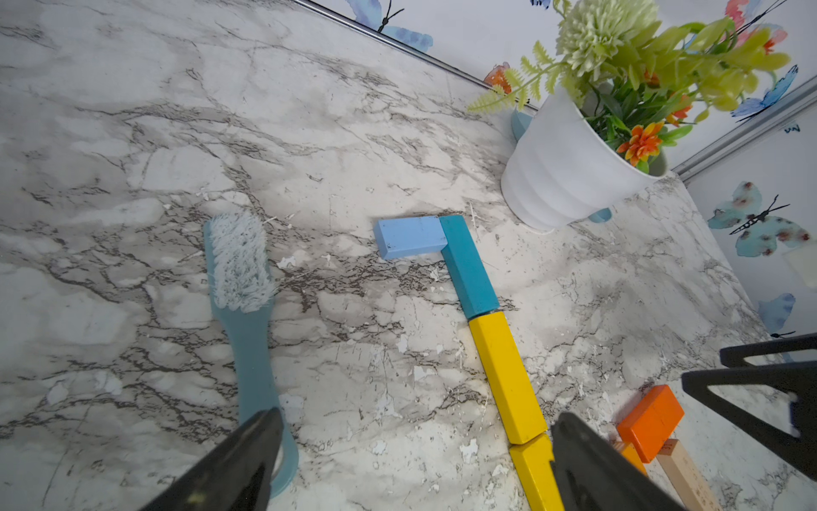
Question: Would the light-blue block at (x=407, y=236) remain out ahead of the end effector after it moves 74 mm forward? Return JSON.
Answer: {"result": true}

Question: how far from the yellow block at (x=520, y=412) are the gripper tips right now
Use millimetres. Return JSON.
Answer: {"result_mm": 157}

Question: how much left or right till im lined up with the light-blue block at (x=407, y=236)
Use millimetres. Return JSON. Count right as positive.
Answer: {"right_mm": -4}

